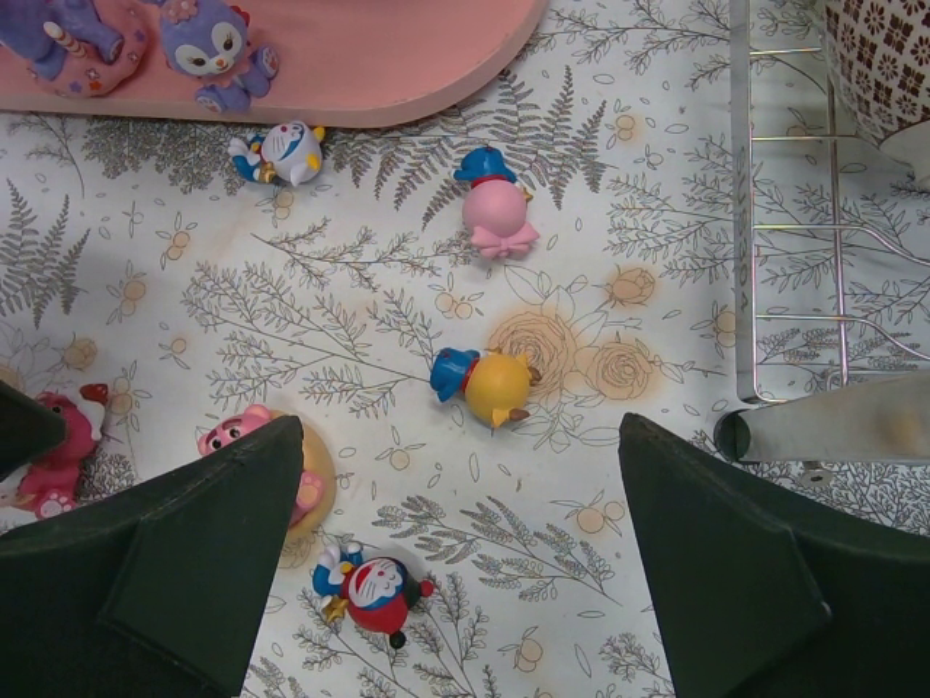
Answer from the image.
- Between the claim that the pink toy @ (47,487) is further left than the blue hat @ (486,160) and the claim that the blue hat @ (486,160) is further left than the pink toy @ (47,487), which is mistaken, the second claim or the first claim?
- the second claim
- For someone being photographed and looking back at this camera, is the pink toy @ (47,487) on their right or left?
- right
